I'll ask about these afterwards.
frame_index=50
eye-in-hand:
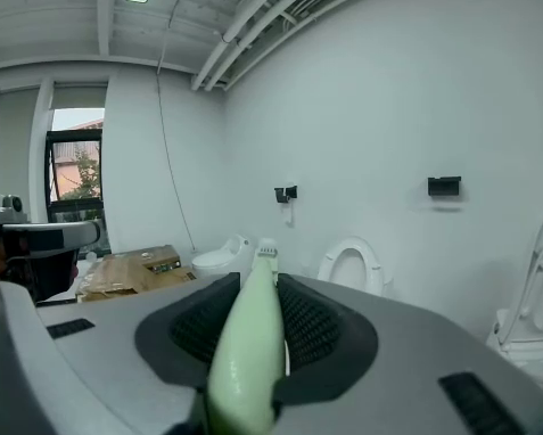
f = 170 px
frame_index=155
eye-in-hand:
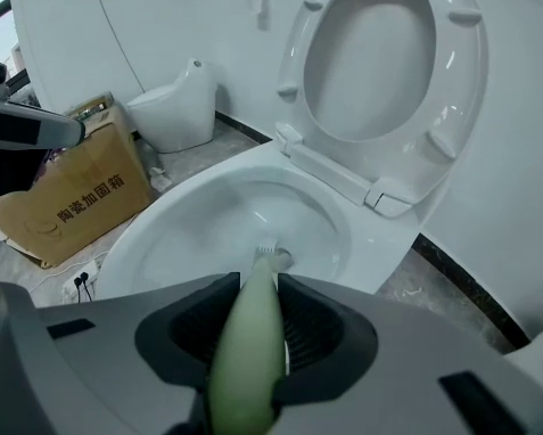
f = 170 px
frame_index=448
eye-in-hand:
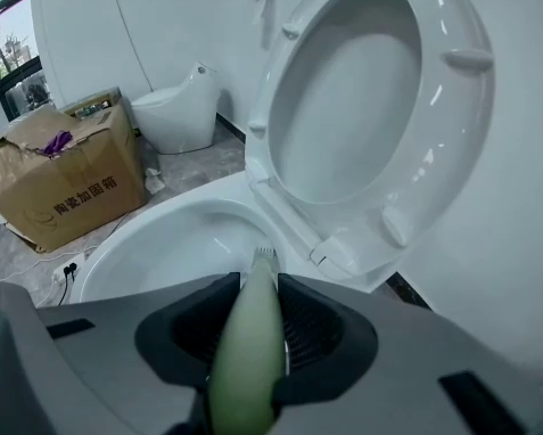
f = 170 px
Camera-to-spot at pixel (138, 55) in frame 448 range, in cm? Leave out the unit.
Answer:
84
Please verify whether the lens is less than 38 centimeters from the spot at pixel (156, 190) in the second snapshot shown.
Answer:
No.
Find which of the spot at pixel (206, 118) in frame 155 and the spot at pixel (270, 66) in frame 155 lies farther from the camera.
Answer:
spot at pixel (206, 118) in frame 155
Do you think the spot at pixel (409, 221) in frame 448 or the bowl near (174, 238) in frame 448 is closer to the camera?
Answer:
spot at pixel (409, 221) in frame 448
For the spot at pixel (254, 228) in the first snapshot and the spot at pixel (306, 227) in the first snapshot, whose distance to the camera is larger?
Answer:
spot at pixel (254, 228) in the first snapshot
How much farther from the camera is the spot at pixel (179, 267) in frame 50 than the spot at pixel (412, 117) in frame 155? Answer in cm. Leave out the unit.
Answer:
130
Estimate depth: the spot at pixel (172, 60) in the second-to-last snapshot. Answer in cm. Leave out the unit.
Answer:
105
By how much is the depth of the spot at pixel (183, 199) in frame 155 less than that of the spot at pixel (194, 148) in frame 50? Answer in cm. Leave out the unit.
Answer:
167
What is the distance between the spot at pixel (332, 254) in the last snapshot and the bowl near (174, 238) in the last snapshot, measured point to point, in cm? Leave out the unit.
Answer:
35
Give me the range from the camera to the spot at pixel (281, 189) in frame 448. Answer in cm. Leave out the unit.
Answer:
30
